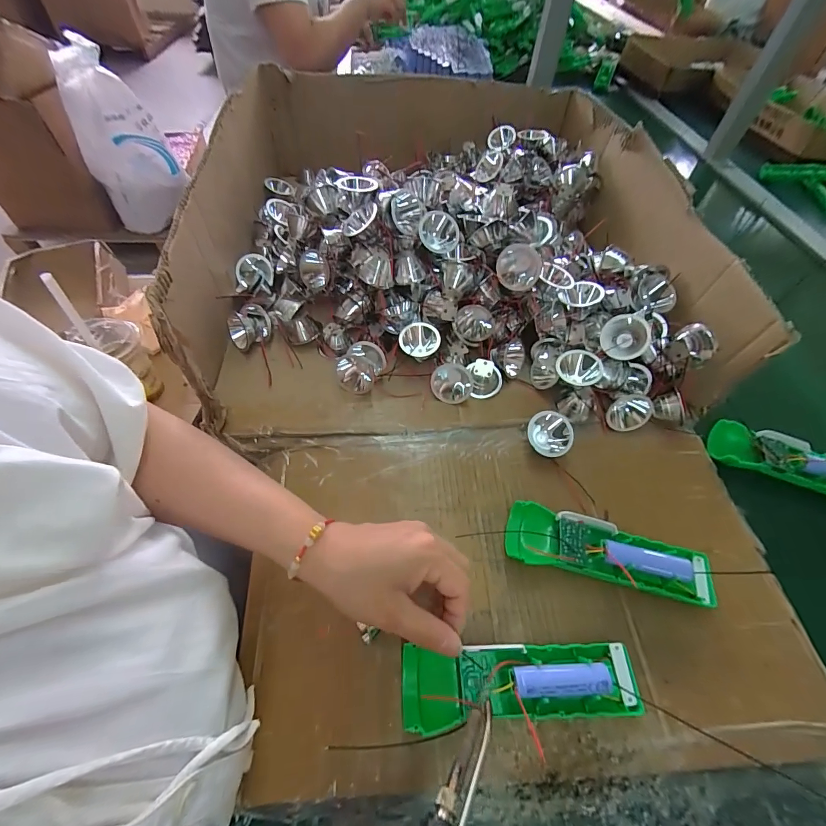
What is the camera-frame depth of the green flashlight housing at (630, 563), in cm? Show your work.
Edge pixels: (505, 527), (712, 579)
Real size parallel to the image plane ≈ 17.4 cm
Apparent size = √((712 - 505)² + (579 - 527)²) = 213 px
Focal length ≈ 380 px
Distance from the camera = focal length × real size / apparent size = 380 × 17.4 / 213 = 31.0 cm
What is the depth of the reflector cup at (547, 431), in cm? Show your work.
Edge pixels: (550, 410), (550, 459)
Real size parallel to the image plane ≈ 4.7 cm
Apparent size = 459 - 410 = 49 px
Distance from the camera = focal length × real size / apparent size = 380 × 4.7 / 49 = 36.4 cm
